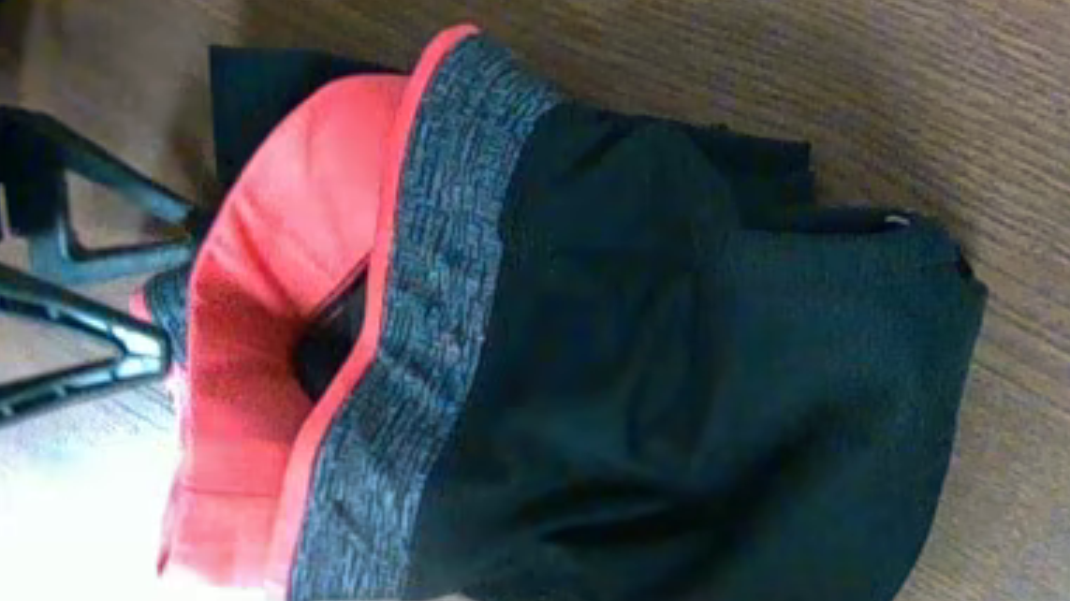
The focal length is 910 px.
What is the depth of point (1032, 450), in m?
0.249
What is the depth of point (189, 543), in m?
0.270
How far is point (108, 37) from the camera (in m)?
0.378
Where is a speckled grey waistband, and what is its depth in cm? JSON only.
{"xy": [484, 105], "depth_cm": 24.6}
